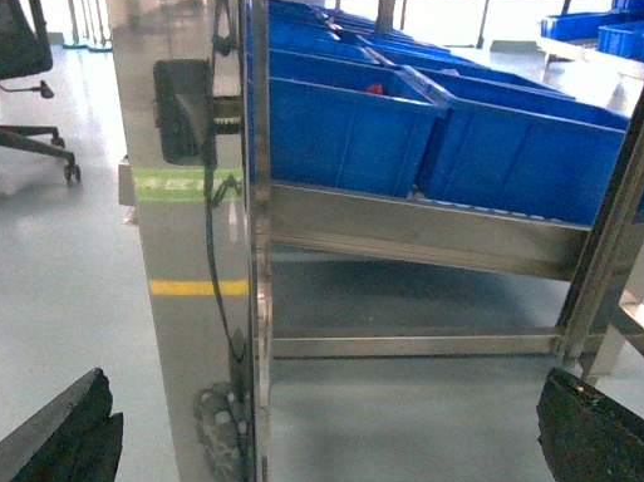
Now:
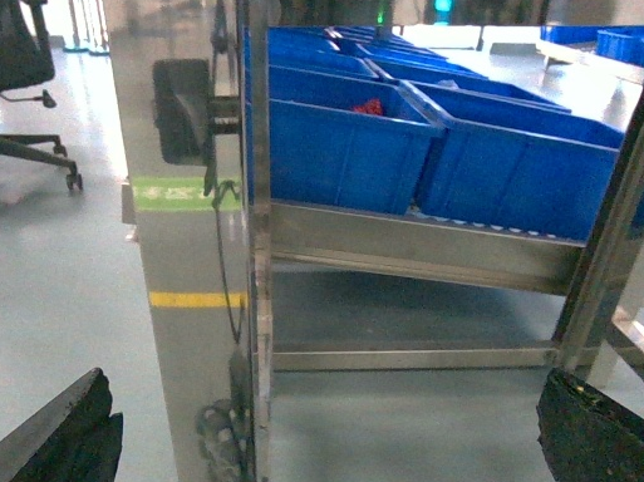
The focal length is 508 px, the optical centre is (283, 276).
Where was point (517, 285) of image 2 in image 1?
[522, 270]
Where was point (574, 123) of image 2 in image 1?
[578, 108]
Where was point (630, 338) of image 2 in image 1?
[638, 322]
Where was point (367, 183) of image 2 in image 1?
[369, 166]
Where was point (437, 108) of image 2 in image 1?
[440, 89]
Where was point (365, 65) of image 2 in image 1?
[367, 53]
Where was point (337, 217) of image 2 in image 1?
[338, 200]
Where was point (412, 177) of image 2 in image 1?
[415, 159]
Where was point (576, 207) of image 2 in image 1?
[581, 191]
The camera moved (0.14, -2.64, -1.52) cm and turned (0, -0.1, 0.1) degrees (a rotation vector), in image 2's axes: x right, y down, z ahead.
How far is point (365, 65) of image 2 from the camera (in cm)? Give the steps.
Same point in image 1: (367, 53)
Lens distortion: small
Corrected for the turn = (367, 53) rotated by (0, 0.1, -0.1) degrees = (368, 53)
Shift in y = 53 − 65 = -12 px
Pixels from centre = 53 − 276 = -223 px
Depth = (focal length × move down − pixels from centre × move ahead) / shift = (508 × (-2.64) − (-223) × (-1.52)) / (-12) = (-1341.12 − 338.96) / (-12) = -1680.08 / (-12) = 140.0 cm
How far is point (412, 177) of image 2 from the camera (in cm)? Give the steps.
Same point in image 1: (415, 159)
Lens distortion: small
Corrected for the turn = (415, 159) rotated by (0, 0.1, -0.1) degrees = (416, 159)
Shift in y = 159 − 177 = -18 px
Pixels from centre = 159 − 276 = -117 px
Depth = (focal length × move down − pixels from centre × move ahead) / shift = (508 × (-2.64) − (-117) × (-1.52)) / (-18) = (-1341.12 − 177.84) / (-18) = -1518.96 / (-18) = 84.4 cm
